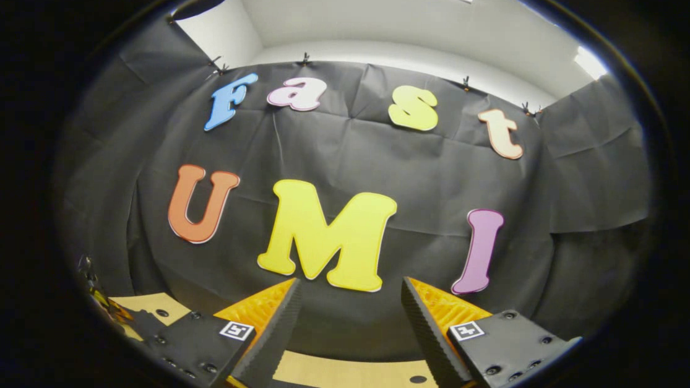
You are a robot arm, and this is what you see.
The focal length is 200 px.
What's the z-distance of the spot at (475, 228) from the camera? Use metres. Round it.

About 0.49m

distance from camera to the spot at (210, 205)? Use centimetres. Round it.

About 58cm

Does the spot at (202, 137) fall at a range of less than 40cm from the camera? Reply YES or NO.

NO

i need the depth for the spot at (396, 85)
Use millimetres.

About 676mm

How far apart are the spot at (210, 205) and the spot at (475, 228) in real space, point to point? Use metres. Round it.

About 0.87m

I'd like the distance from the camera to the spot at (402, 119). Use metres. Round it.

About 0.63m

